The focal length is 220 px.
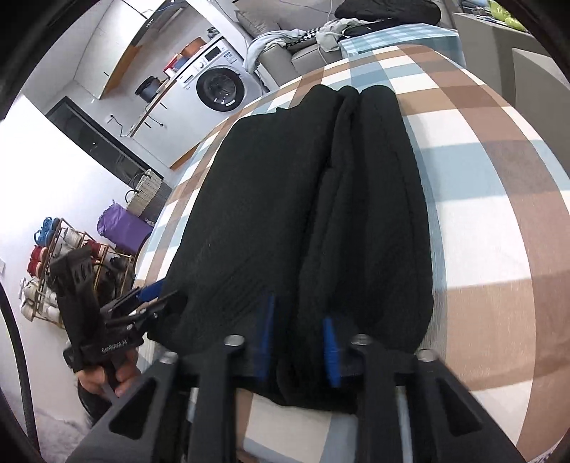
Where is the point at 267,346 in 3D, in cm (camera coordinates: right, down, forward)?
(-1.0, 3.6, 7.5)

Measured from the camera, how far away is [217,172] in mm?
279

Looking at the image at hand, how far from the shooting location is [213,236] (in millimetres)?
208

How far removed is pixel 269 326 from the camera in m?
0.086

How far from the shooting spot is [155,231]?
1.425ft

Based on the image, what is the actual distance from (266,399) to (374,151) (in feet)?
0.690

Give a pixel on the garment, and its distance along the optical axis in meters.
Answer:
(263,199), 0.196 meters

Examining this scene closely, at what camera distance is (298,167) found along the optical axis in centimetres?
18.5

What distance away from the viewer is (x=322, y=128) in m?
0.195

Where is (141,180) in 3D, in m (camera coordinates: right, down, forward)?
(-1.165, -0.509, 1.320)

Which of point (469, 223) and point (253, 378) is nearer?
point (253, 378)

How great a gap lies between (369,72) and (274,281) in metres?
0.395

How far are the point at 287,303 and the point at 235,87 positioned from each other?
2.103m

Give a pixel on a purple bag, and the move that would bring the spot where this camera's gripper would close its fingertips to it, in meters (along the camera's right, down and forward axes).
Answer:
[120,228], offset (-1.279, -0.179, 1.106)

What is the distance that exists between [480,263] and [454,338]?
0.155 ft

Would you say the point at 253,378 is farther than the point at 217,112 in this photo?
No

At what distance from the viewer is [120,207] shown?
4.164 feet

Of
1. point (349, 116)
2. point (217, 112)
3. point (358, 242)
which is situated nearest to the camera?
point (358, 242)

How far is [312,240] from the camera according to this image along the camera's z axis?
14.8 centimetres

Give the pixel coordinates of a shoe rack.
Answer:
[53,256]
